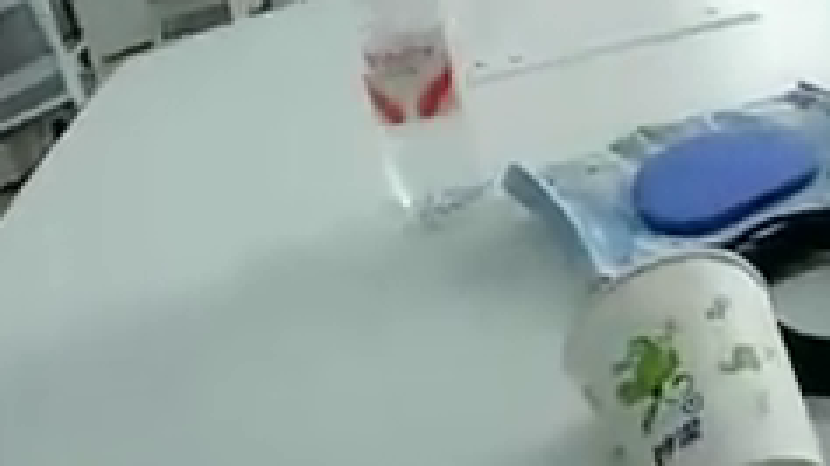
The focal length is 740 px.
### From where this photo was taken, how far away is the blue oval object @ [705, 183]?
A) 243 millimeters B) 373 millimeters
B

